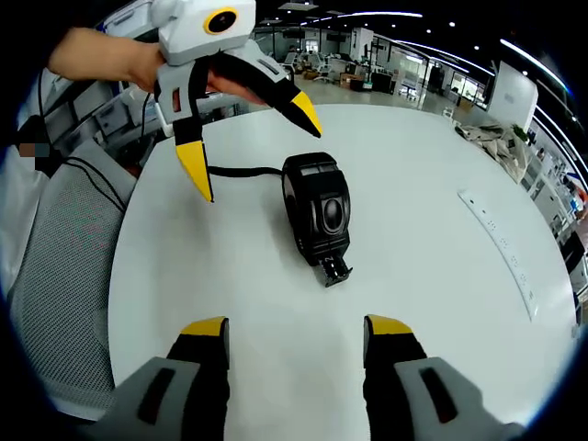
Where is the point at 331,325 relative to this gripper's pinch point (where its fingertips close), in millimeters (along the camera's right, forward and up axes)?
(26, 28, -25)

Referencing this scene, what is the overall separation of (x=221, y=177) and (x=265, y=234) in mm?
134

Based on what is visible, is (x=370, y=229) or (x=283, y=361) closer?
(x=283, y=361)

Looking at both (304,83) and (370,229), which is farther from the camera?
(304,83)

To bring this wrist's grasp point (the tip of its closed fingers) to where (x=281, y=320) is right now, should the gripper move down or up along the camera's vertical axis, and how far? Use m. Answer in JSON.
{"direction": "down", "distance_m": 0.020}

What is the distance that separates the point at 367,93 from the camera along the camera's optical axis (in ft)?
11.061

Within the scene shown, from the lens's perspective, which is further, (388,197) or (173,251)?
(388,197)

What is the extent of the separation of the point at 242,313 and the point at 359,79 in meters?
4.917

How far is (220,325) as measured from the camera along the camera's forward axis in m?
0.088

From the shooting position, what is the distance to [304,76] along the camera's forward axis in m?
3.820

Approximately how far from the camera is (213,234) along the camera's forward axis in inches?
8.37

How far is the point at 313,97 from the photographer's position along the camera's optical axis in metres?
2.804

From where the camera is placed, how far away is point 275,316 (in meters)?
0.159

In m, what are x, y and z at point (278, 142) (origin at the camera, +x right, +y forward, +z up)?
(-0.035, 0.342, 0.159)

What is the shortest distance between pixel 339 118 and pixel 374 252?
1.271 feet

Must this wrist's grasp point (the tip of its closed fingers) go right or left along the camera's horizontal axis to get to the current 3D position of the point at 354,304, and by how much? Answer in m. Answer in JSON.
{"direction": "right", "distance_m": 0.049}

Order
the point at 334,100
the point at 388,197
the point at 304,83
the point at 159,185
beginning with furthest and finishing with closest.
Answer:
the point at 304,83 > the point at 334,100 > the point at 159,185 > the point at 388,197

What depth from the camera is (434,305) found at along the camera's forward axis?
0.157m

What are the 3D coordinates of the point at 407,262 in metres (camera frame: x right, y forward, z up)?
(0.123, 0.190, -0.039)

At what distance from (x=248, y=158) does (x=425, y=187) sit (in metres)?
0.306

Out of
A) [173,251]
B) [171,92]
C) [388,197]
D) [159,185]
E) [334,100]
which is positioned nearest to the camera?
[171,92]

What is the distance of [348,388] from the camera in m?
0.117

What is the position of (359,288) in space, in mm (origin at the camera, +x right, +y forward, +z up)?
(60, 174, -59)

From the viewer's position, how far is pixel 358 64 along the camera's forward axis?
10.823 feet

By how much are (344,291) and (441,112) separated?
537.5cm

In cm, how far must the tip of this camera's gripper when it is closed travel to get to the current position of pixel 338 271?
5.8

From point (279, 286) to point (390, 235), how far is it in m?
0.139
